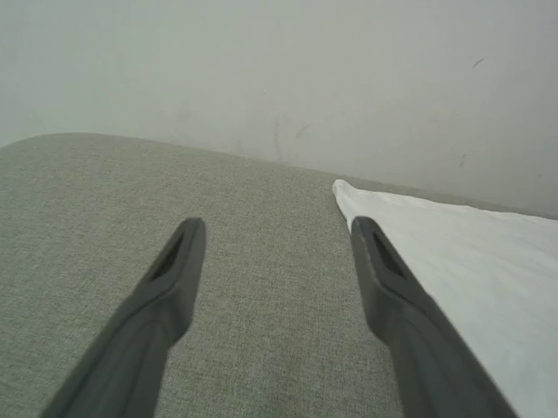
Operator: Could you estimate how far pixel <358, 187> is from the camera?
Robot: 384 mm
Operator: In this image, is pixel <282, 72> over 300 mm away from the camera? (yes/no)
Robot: Yes
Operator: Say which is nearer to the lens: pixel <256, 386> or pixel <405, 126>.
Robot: Pixel <256, 386>
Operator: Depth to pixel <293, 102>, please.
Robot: 511 mm
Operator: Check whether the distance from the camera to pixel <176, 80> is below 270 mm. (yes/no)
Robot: No
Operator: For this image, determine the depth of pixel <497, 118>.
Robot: 469 mm
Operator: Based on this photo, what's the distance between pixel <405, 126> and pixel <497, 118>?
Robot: 115 mm
